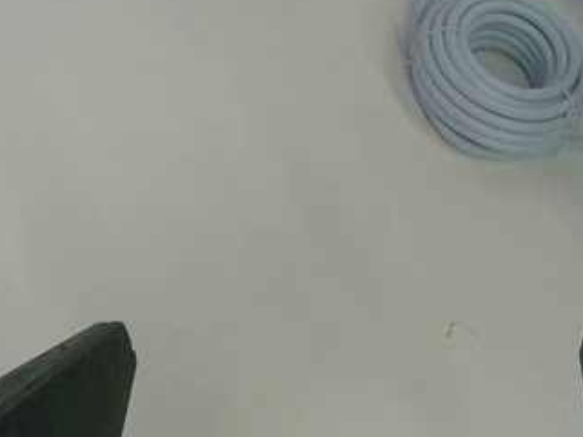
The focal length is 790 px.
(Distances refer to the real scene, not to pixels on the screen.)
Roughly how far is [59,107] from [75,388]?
0.317m

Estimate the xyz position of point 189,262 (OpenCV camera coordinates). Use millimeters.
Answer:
(-50, 22, 397)

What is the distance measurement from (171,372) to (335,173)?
13.7 centimetres

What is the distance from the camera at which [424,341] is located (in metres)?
0.402

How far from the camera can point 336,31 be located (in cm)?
46.4

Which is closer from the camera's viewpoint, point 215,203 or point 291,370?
point 291,370

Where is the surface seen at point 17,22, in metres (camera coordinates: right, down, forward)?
(-0.143, -0.103, 0.431)

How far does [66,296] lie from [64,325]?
14 millimetres

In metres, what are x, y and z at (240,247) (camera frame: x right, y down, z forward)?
(-0.025, 0.015, 0.405)

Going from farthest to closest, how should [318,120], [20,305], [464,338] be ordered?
[318,120] → [464,338] → [20,305]

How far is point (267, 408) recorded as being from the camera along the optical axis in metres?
0.376

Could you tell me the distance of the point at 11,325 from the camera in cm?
37.2

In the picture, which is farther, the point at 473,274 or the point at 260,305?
the point at 473,274

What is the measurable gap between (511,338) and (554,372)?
0.030 m

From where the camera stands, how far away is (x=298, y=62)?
0.451 m

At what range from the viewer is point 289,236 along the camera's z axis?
0.411 m

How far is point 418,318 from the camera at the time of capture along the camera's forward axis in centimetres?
40.6

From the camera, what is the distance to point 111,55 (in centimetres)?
43.3

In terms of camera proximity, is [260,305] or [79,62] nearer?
[260,305]

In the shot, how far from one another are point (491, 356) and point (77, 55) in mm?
271

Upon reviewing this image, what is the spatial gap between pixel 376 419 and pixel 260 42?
0.720 feet

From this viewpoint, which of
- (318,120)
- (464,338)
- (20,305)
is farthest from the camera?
(318,120)

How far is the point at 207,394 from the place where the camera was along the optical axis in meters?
0.374
